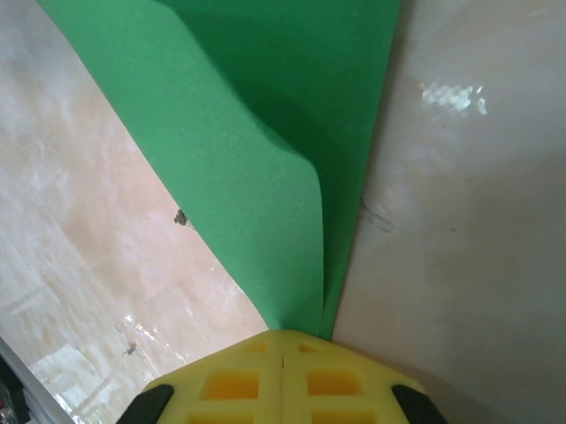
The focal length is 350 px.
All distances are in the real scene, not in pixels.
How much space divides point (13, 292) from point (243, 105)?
0.255 meters

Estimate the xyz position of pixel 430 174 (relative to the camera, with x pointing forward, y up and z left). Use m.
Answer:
(0.060, 0.007, -0.025)

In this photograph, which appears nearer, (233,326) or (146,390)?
(146,390)

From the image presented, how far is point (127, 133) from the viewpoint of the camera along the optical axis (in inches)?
4.26

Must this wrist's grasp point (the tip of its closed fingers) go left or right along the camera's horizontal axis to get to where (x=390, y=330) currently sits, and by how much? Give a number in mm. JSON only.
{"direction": "right", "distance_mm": 22}

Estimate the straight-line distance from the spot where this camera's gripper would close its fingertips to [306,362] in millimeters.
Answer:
23

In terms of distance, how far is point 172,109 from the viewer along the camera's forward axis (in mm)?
87

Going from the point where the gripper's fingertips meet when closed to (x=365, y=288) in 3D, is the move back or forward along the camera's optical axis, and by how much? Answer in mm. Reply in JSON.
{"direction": "back", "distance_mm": 20}

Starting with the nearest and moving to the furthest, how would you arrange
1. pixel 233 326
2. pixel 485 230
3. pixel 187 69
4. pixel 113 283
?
pixel 485 230 → pixel 187 69 → pixel 233 326 → pixel 113 283

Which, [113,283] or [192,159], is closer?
[192,159]

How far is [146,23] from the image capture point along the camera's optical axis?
0.269 ft

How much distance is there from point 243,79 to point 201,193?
0.032m

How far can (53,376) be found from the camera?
0.777 ft

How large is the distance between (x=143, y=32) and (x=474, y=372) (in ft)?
0.340

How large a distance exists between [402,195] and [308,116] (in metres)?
0.023

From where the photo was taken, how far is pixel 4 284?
24.7 centimetres

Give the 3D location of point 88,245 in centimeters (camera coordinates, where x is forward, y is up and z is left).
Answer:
(14.7, -1.3, 8.3)

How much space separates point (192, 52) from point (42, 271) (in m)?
0.174

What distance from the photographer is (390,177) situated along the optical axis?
0.064 m

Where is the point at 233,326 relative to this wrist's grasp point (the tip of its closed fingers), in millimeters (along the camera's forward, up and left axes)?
(10, 2, 16)

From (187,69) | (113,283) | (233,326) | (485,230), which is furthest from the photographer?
(113,283)

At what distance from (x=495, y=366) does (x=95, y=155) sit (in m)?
0.131

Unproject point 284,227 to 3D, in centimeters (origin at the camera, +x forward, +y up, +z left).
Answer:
(7.9, -0.3, 0.0)

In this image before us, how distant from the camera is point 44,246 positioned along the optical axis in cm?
17.8

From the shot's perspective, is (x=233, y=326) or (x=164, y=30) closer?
(x=164, y=30)

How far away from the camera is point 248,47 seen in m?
0.069

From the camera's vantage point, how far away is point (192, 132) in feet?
0.280
